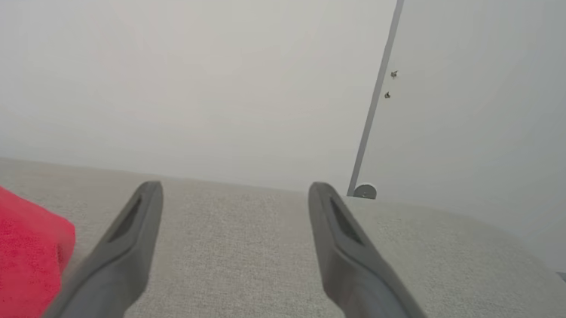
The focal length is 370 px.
Question: What depth would a depth sensor at the camera report for the spot at (0, 142)?
Answer: about 23.6 inches

Question: Range to the spot at (318, 85)?
Answer: about 23.8 inches

Question: Estimate how far the spot at (457, 45) lies from the spot at (96, 163) in the physical scene.
Answer: about 25.6 inches

